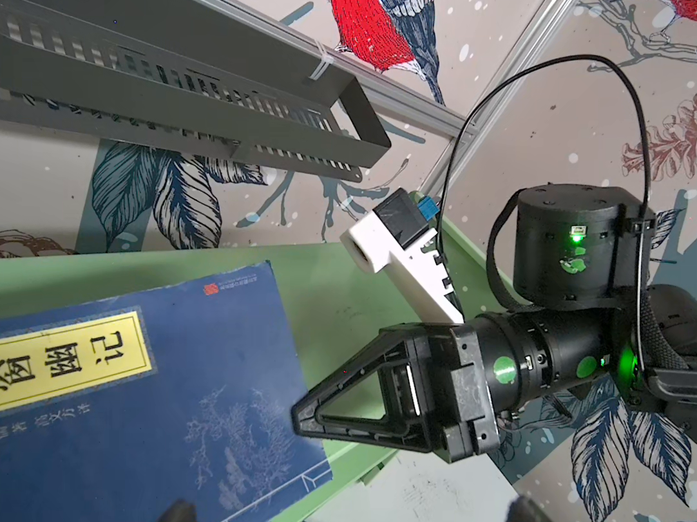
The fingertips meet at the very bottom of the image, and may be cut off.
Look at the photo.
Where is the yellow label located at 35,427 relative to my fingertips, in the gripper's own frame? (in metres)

Go 0.131 m to the left, 0.051 m down and 0.077 m forward.

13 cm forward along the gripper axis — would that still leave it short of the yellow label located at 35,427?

No

